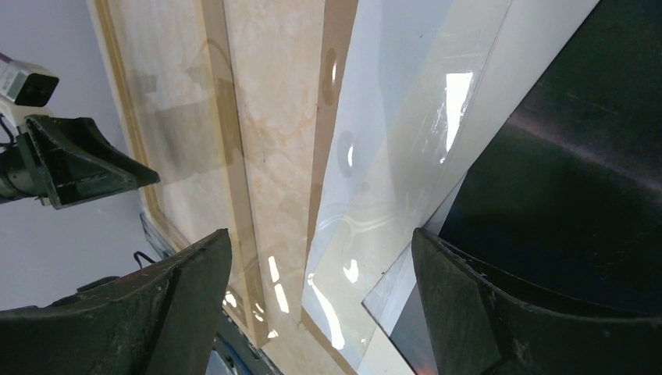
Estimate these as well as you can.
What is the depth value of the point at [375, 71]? 14.3 centimeters.
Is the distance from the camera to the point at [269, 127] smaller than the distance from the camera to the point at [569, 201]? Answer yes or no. No.
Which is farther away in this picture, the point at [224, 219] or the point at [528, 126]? The point at [224, 219].
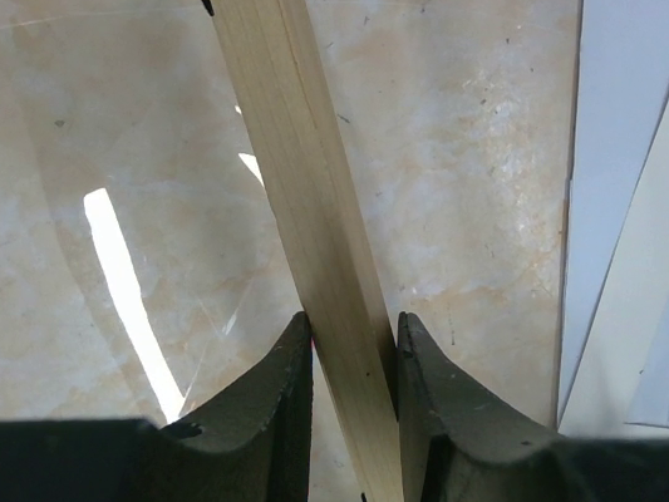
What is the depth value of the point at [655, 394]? 29.7 centimeters.
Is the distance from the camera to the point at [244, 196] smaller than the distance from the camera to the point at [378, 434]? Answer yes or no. No.
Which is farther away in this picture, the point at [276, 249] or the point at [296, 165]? The point at [276, 249].
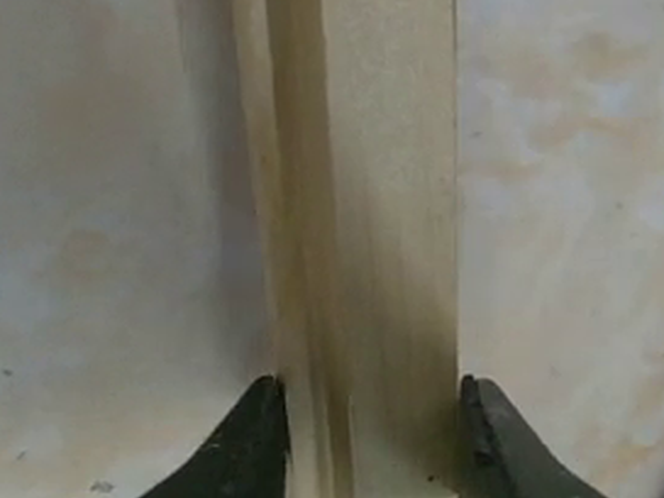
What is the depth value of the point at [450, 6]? 11.9 centimeters.
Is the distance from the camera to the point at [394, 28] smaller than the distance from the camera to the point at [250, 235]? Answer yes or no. Yes.
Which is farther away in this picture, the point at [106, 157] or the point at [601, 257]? The point at [601, 257].
